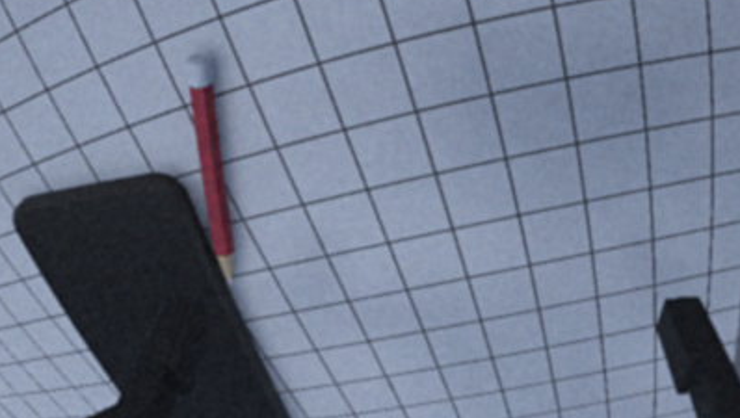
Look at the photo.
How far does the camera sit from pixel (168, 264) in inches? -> 8.2
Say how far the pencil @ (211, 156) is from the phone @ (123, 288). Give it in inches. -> 2.8
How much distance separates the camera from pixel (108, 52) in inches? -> 6.8
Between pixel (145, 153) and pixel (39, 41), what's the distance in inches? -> 2.0
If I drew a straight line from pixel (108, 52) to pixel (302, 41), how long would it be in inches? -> 2.4
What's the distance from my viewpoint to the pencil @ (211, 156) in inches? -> 7.2
